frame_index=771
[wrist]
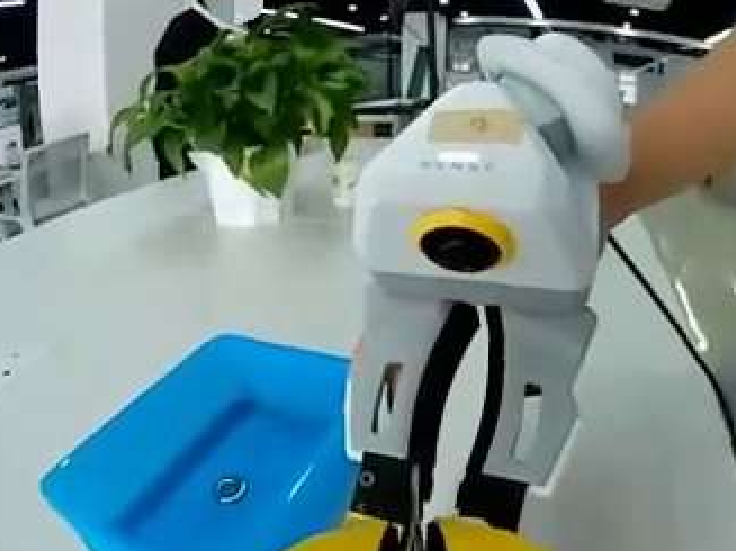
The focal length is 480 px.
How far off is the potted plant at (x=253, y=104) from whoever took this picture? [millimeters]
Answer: 610 millimeters
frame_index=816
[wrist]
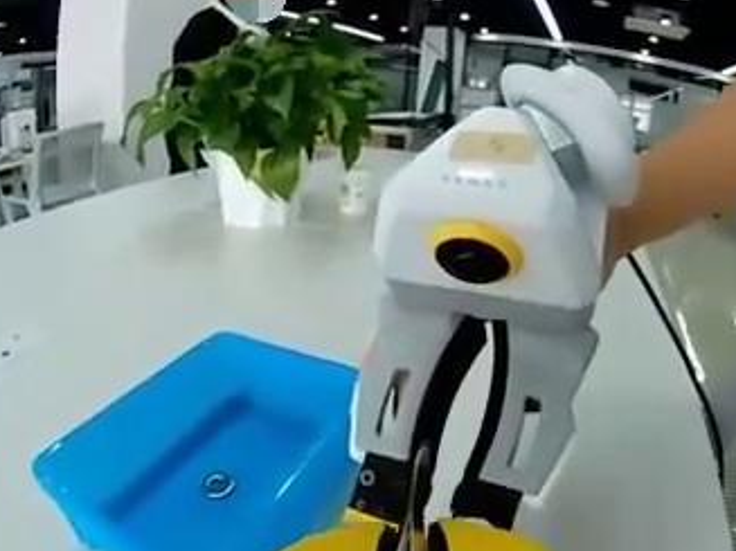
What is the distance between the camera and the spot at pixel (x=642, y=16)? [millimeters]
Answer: 4314 millimeters
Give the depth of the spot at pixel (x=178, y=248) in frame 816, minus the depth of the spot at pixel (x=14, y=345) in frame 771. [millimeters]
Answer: 250 millimeters
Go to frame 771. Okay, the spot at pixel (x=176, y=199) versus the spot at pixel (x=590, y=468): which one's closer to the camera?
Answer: the spot at pixel (x=590, y=468)
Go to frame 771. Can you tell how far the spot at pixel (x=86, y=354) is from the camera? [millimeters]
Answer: 391 millimeters
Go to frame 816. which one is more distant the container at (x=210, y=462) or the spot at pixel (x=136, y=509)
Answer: the container at (x=210, y=462)
